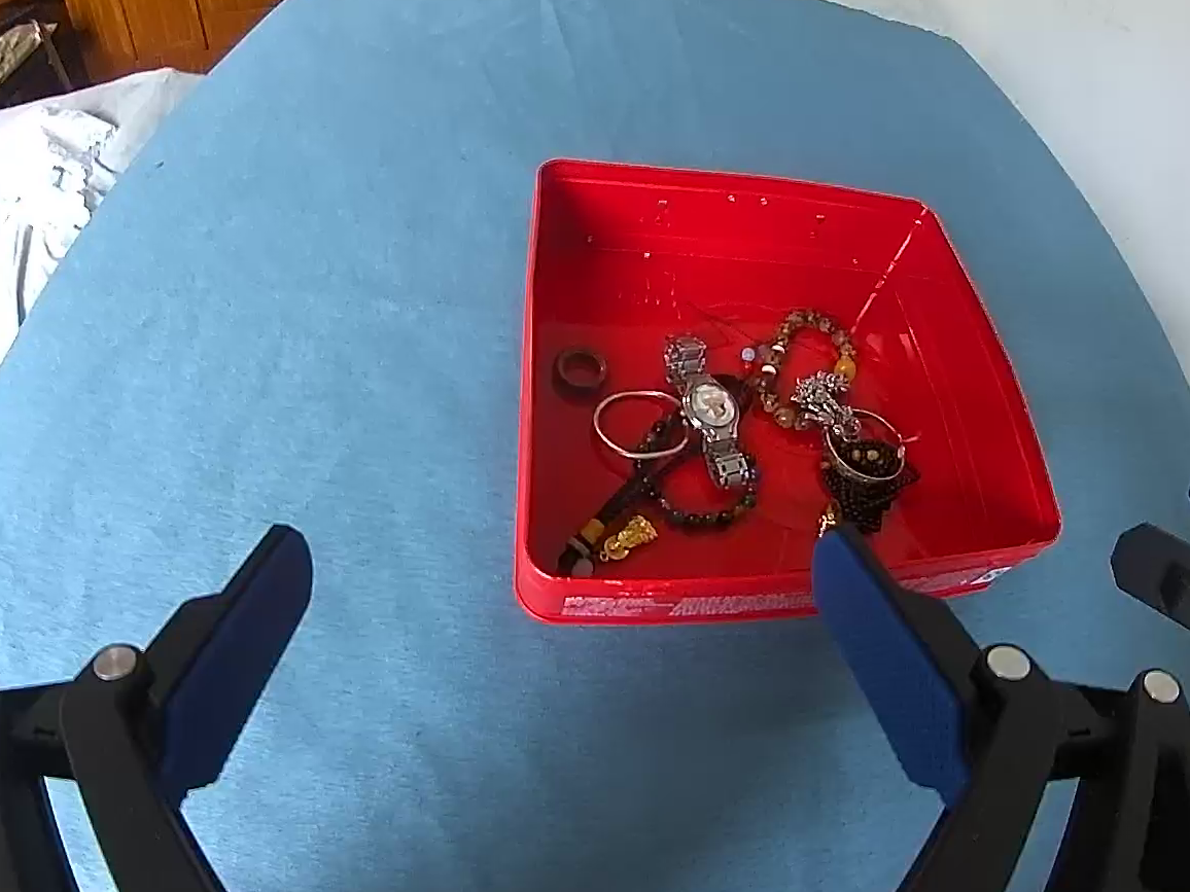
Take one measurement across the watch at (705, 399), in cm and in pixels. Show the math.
Actual span ≈ 8.3 cm
Opposite edges: (676, 336), (745, 485)
Apparent span = √((745 - 676)² + (485 - 336)²) = 164 px
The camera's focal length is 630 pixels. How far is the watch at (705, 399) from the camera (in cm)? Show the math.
Depth = focal length · actual span / apparent span = 630 · 8.3 / 164 = 31.9 cm
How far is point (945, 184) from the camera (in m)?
0.49
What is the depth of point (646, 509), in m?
0.29
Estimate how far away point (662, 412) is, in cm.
32.3
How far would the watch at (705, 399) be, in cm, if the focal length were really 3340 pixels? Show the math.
Depth = focal length · actual span / apparent span = 3340 · 8.3 / 164 = 169.0 cm
